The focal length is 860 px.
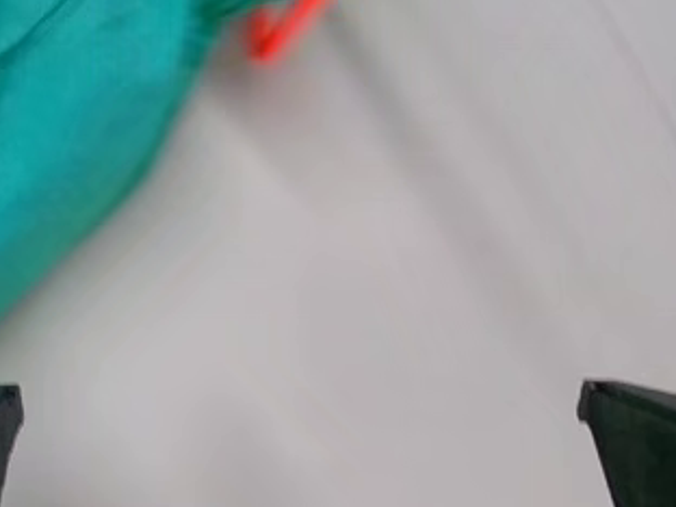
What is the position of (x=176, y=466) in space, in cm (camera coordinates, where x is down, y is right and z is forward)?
(4.8, -3.6, 18.6)

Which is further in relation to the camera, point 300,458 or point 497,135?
point 497,135

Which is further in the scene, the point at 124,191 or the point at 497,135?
the point at 497,135

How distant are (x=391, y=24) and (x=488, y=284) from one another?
0.088m

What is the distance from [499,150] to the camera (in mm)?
298

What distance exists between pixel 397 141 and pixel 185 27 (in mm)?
96

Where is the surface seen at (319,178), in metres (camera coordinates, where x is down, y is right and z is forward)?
(-0.021, -0.005, 0.245)

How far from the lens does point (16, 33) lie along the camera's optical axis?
6.88 inches

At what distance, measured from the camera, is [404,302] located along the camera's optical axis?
0.821ft

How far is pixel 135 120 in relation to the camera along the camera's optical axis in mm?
184

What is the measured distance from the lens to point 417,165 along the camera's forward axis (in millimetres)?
272

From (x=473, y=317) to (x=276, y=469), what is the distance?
3.45 inches

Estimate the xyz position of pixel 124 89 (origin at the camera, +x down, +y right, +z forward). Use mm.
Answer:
(-34, -45, 179)

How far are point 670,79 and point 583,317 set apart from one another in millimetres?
133

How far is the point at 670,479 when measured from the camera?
88 mm

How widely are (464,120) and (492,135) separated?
0.013 m

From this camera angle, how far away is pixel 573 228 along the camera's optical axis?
12.11 inches

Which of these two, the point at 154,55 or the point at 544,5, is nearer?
the point at 154,55

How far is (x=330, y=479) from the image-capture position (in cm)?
21.3

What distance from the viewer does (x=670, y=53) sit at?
0.381 m

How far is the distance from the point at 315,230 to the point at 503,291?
7.1 cm
